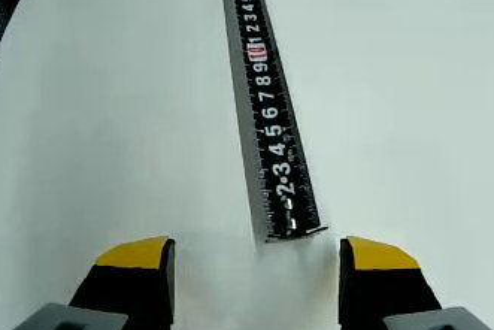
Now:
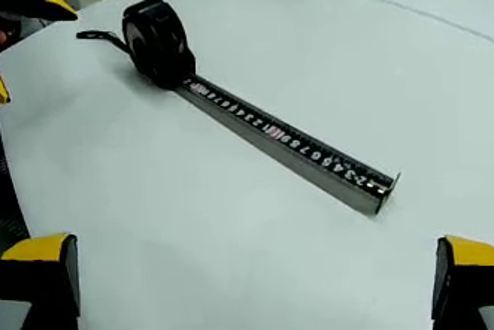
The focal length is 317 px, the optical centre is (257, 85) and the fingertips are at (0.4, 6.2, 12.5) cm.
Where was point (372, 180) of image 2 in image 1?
[295, 201]
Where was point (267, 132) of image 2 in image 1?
[250, 46]
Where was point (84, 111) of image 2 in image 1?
out of view
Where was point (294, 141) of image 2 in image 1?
[266, 77]
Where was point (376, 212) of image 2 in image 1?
[266, 242]
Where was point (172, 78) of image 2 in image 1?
out of view
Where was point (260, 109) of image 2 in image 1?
[268, 16]
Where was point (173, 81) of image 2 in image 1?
out of view
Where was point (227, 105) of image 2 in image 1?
out of view
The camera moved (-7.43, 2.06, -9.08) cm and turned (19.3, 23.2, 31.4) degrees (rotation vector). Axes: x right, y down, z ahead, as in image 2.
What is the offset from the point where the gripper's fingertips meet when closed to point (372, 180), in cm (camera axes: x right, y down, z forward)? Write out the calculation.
Match in image 1: (295, 201)
Lens distortion: large, but it has little effect on this depth
Corrected for the turn = (295, 201) rotated by (-19.3, -23.2, -31.4) degrees = (264, 329)
Shift in y = 329 - 180 = 149 px
Pixels from centre = 329 - 85 = 244 px
Depth = (focal length × move down - pixels from centre × move ahead) / shift = (317 × 2.06 - 244 × (-9.08)) / 149 = (653.02 - (-2215.52)) / 149 = 2868.54 / 149 = 19.3 cm
Right of the camera ≈ 7.6 cm
Down from the camera ≈ 6.3 cm
Offset = (right, down, depth) - fingertips = (7.6, 6.3, 19.3) - (0.4, 6.2, 12.5) = (7.2, 0.1, 6.8) cm
Between the fingers? no
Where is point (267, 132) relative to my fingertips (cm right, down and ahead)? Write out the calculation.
Match in image 1: (250, 46)
Lens distortion: small
Corrected for the turn = (250, 46) rotated by (-19.3, -23.2, -31.4) degrees = (126, 201)
Shift in x = 126 - 267 = -141 px
Pixels from centre = 126 - 257 = -131 px
Depth = (focal length × move right - pixels from centre × move ahead) / shift = (317 × (-7.43) - (-131) × (-9.08)) / (-141) = (-2355.31 - 1189.48) / (-141) = -3544.79 / (-141) = 25.1 cm
Right of the camera = (x - centre x) × depth / focal length = (267 - 257) × 25.1 / 317 = 0.8 cm
Down from the camera = (y - centre y) × depth / focal length = (132 - 85) × 25.1 / 317 = 3.7 cm
Offset = (right, down, depth) - fingertips = (0.8, 3.7, 25.1) - (0.4, 6.2, 12.5) = (0.4, -2.5, 12.6) cm
Between the fingers? no
